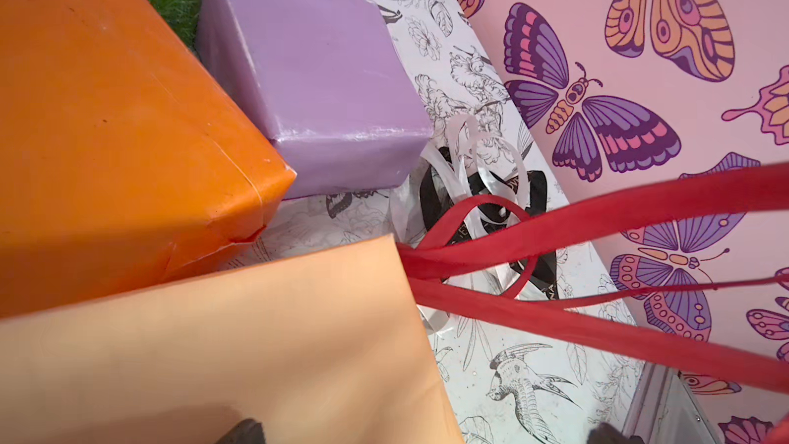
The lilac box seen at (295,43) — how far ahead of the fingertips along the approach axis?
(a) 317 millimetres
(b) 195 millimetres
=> (b)
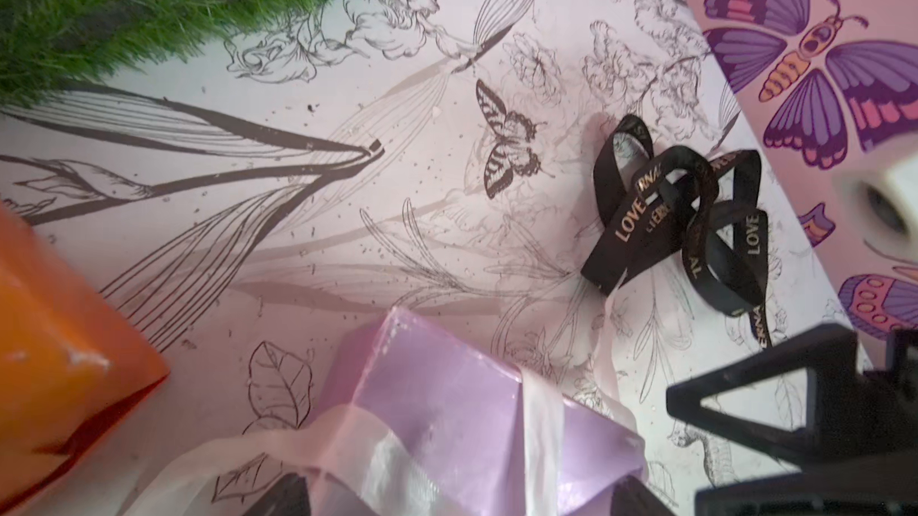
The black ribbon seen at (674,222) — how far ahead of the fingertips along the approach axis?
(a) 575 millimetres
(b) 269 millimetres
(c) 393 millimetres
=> (b)
